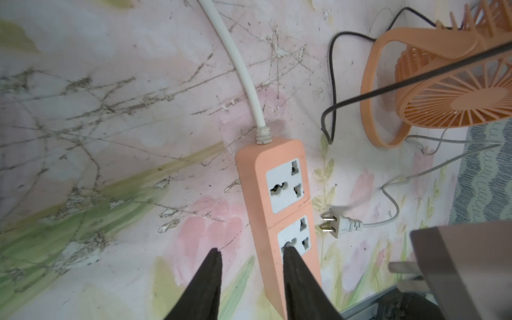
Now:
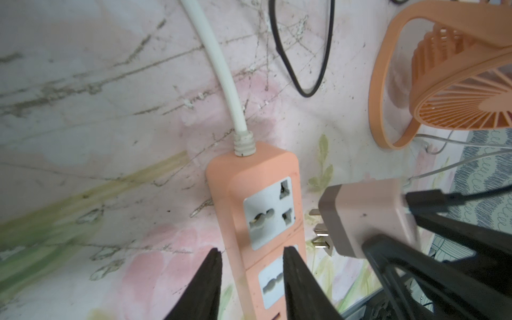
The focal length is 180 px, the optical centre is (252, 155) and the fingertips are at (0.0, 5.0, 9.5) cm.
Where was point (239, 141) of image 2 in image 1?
[260, 133]
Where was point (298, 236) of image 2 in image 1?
[307, 208]
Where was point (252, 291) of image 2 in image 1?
[273, 248]
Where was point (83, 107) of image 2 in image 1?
[163, 109]
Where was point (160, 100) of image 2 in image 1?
[207, 105]
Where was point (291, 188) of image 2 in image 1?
[299, 168]
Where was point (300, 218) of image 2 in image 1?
[308, 194]
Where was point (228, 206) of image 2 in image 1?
[252, 181]
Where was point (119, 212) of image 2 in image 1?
[179, 183]
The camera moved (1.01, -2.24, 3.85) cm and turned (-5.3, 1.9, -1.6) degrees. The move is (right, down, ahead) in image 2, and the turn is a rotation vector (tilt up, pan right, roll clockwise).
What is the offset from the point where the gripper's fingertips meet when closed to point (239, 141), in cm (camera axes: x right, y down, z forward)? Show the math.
Same point in image 1: (260, 133)
Lens distortion: small
With the camera's turn undone = (260, 133) rotated by (5.3, -1.9, 1.6) degrees = (255, 116)
Disparity in y = 116 - 141 = -25 px
Pixels from centre = 116 - 155 = -39 px
Depth = (focal length · move down - pixels from centre · move ahead) / disparity = (180 · (-2.24) - (-39) · 3.85) / (-25) = (-403.2 - (-150.15)) / (-25) = -253.05 / (-25) = 10.1 cm
Right of the camera = (x - centre x) · depth / focal length = (239 - 252) · 10.1 / 180 = -0.7 cm
Down from the camera = (y - centre y) · depth / focal length = (141 - 155) · 10.1 / 180 = -0.8 cm
From the fingertips = (right, down, depth) - fingertips = (-0.7, -0.8, 10.1) - (0.0, 5.0, 9.5) = (-0.7, -5.8, 0.6) cm
Is that point where the fingertips would close? no
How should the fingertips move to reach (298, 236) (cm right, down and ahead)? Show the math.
Same point in image 1: (307, 208)
Lens distortion: small
With the camera's turn undone = (307, 208) rotated by (5.3, -1.9, 1.6) degrees = (298, 191)
Disparity in y = 191 - 236 = -45 px
Pixels from centre = 191 - 155 = 36 px
Depth = (focal length · move down - pixels from centre · move ahead) / disparity = (180 · (-2.24) - 36 · 3.85) / (-45) = (-403.2 - 138.6) / (-45) = -541.8 / (-45) = 12.0 cm
Right of the camera ≈ 3.1 cm
Down from the camera ≈ 5.1 cm
From the fingertips = (right, down, depth) - fingertips = (3.1, 5.1, 12.0) - (0.0, 5.0, 9.5) = (3.1, 0.1, 2.5) cm
Is that point where the fingertips would close? no
